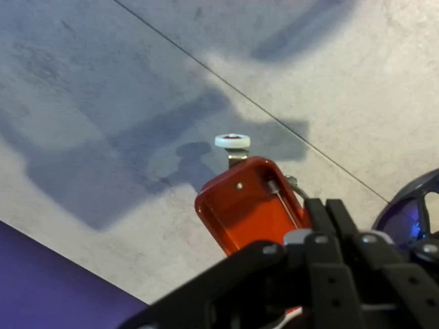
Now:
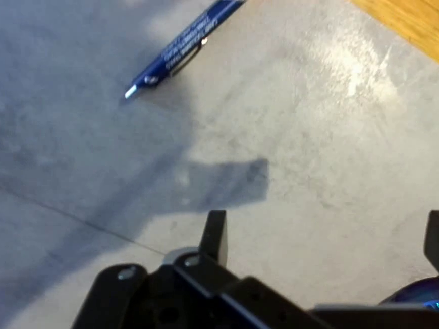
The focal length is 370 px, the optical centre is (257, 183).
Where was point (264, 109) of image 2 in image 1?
out of view
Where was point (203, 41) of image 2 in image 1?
out of view
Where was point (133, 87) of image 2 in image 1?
out of view
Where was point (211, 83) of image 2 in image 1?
out of view
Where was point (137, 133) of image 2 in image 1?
out of view
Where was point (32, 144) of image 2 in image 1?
out of view
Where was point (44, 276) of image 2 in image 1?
[62, 57]
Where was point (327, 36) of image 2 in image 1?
out of view
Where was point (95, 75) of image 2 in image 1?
out of view
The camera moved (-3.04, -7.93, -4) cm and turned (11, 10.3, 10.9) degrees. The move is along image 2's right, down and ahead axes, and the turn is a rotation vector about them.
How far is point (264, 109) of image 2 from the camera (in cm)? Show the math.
Match in image 1: out of view, so can't triangulate
Depth by eye ≈ 26.4 cm
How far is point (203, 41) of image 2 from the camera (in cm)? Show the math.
Match in image 1: out of view, so can't triangulate
Depth by eye ≈ 24.6 cm
